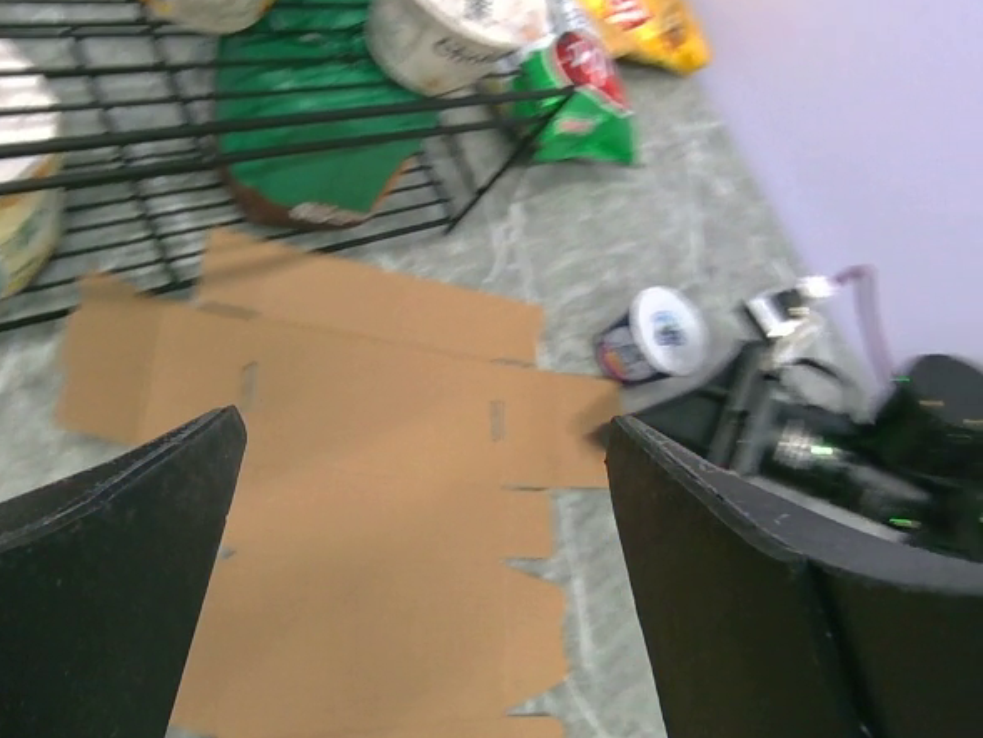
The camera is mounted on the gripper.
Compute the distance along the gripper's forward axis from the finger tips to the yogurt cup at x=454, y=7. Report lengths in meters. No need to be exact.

0.24 meters

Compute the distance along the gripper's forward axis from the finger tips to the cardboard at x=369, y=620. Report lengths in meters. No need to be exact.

0.04 meters

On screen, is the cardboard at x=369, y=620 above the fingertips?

No

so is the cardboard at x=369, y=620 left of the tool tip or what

Yes

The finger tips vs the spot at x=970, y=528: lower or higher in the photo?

Higher

